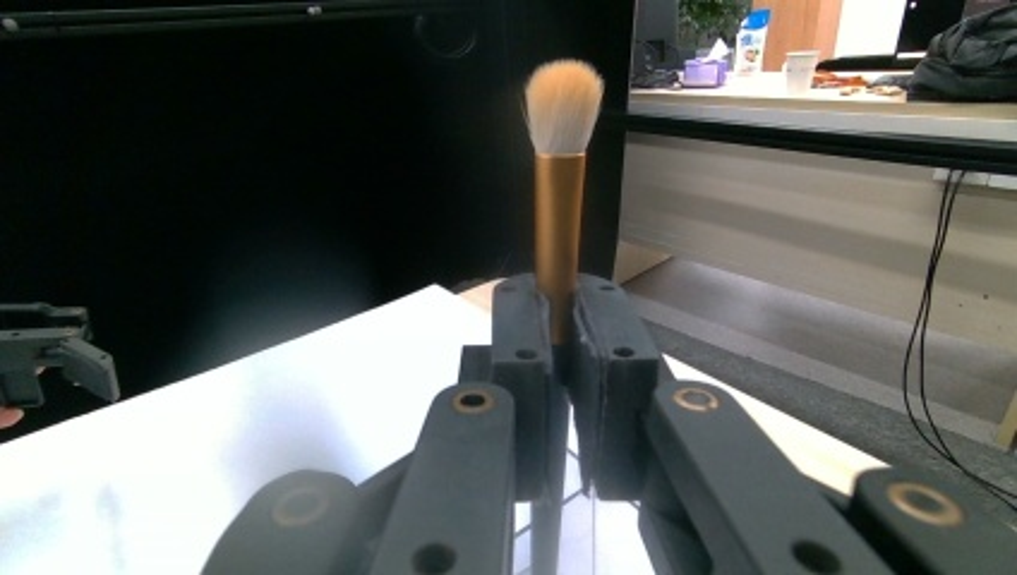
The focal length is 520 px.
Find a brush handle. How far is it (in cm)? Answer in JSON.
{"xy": [560, 171], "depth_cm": 8.7}
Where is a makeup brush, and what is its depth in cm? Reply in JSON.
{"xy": [567, 85], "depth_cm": 8.3}
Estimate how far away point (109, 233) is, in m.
1.036
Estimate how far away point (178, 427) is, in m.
0.422
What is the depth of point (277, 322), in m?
1.302
